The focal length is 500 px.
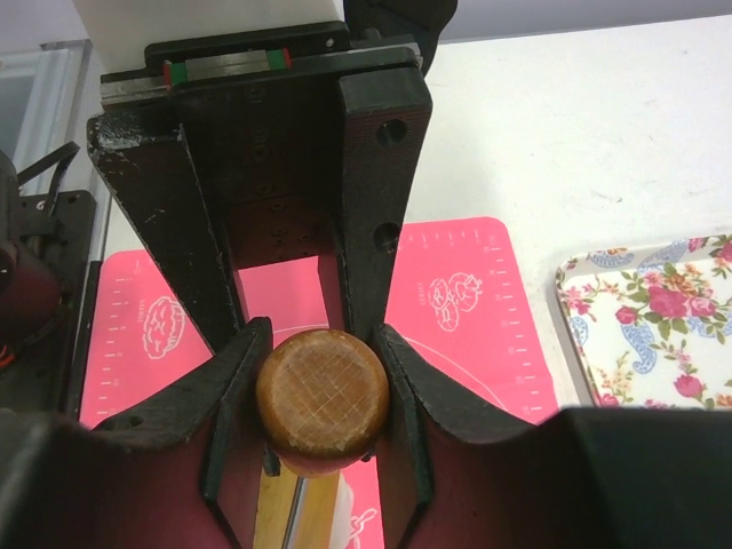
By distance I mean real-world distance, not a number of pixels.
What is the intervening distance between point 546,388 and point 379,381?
0.835 feet

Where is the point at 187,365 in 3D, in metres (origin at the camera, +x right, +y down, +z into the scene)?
(-0.120, 0.061, 0.324)

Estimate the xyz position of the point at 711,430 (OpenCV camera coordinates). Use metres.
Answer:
(0.023, 0.010, 0.035)

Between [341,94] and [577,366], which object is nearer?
[341,94]

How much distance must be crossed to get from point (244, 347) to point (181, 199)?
0.128 ft

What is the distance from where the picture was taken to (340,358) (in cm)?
9.9

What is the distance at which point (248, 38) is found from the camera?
0.382 feet

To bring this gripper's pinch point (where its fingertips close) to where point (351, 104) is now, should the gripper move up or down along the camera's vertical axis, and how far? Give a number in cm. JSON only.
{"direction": "up", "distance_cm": 5.7}

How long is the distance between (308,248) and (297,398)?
0.310ft

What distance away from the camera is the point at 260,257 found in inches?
7.12

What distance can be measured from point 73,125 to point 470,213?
0.35 metres

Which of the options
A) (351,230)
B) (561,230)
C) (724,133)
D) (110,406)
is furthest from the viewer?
(724,133)

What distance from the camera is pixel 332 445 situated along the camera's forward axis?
92mm

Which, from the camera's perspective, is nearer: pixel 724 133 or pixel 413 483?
pixel 413 483

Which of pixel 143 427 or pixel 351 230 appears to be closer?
pixel 143 427

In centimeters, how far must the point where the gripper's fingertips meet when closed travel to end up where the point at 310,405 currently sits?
5.5

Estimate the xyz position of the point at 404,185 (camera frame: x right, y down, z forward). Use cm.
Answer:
(1.0, -2.4, 13.5)

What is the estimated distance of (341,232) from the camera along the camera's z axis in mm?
141

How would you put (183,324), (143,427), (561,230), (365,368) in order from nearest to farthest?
1. (143,427)
2. (365,368)
3. (183,324)
4. (561,230)

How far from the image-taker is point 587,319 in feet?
1.12

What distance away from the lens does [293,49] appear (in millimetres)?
121

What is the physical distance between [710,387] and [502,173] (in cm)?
20.1

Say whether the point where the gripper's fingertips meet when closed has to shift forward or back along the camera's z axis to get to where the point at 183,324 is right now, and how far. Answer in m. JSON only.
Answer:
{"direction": "forward", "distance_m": 0.189}

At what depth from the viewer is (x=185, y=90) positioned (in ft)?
0.35

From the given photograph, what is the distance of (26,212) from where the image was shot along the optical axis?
36.6 centimetres

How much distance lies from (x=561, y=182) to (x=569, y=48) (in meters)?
0.16

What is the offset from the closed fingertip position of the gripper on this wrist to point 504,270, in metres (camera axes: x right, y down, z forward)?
(0.112, -0.021, 0.212)
